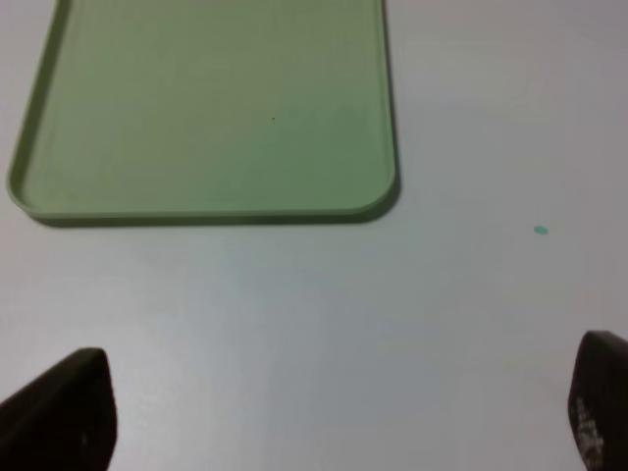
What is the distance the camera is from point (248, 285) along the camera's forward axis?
1.250ft

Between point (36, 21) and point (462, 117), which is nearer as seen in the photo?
point (462, 117)

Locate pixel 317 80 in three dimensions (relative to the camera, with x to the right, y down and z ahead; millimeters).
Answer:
(2, -117, 461)

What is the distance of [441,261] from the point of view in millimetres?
387

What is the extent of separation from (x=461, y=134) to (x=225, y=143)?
0.565ft

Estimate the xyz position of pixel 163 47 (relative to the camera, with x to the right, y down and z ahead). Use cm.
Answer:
(-12.1, -14.8, 48.0)

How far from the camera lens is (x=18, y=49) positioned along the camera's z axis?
485 millimetres

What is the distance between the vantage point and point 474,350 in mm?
358

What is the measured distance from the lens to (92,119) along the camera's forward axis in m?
0.45

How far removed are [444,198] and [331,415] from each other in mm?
165

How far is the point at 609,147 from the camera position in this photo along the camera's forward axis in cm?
42.8

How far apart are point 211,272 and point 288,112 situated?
13.9 cm

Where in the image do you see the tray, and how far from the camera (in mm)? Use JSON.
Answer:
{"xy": [207, 109], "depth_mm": 449}

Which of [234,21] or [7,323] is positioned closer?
[7,323]

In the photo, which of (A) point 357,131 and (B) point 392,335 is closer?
(B) point 392,335

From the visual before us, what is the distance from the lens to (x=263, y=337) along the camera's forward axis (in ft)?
1.20

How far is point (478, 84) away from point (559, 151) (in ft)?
0.26

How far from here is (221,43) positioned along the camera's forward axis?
1.580ft
